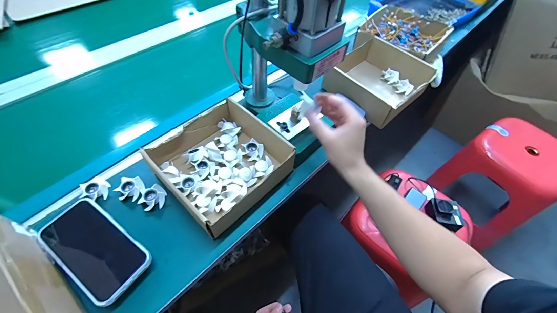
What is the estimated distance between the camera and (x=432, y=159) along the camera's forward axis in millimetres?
1367

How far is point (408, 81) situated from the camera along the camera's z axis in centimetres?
63.9

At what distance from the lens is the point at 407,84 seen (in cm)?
64.0

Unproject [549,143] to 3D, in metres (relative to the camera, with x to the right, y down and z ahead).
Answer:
(0.938, -0.045, 0.887)

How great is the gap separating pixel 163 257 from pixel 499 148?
43.70 inches

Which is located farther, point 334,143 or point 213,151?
point 213,151

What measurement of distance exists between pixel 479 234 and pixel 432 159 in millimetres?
421

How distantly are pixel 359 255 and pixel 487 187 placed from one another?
1085 millimetres

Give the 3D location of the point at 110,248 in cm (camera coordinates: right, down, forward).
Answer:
(-35.5, 19.5, 54.1)

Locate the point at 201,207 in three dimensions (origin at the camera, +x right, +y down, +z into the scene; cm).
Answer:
(-12.9, 8.5, 43.1)

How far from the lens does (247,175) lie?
461 millimetres

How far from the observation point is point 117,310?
353 mm

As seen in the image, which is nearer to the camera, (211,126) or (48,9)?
(211,126)

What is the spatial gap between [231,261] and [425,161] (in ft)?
3.704

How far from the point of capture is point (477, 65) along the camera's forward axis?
125.4cm

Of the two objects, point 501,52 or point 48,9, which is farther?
point 501,52

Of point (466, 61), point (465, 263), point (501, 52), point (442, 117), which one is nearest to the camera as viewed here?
point (465, 263)

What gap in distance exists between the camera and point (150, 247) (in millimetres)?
411

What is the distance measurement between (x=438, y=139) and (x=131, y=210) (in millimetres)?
1565

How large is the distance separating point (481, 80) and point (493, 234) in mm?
718

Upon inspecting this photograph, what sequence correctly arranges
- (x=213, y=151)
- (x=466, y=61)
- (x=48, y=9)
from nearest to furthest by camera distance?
1. (x=213, y=151)
2. (x=48, y=9)
3. (x=466, y=61)

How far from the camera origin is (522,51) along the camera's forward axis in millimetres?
1099

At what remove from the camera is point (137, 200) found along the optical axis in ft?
1.456
